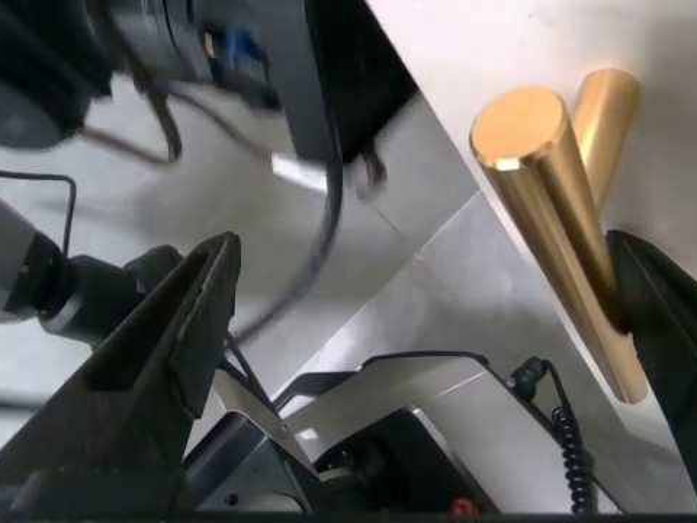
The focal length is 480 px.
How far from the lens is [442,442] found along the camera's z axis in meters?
0.542

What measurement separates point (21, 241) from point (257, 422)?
265mm

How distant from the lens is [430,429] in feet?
1.811

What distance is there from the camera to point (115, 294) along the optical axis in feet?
1.693

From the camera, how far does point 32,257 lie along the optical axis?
451mm

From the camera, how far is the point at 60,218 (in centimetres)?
60.6

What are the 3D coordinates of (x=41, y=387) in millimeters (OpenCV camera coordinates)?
(-450, 186, 730)

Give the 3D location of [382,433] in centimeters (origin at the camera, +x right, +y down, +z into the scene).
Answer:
(4.3, 21.4, 58.5)

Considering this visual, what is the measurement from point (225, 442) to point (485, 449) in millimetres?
284

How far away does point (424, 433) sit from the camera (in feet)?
1.818

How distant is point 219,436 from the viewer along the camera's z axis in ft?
1.447

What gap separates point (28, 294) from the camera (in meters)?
0.455

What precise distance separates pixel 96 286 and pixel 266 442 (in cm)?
23.7

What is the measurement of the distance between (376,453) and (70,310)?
376 mm
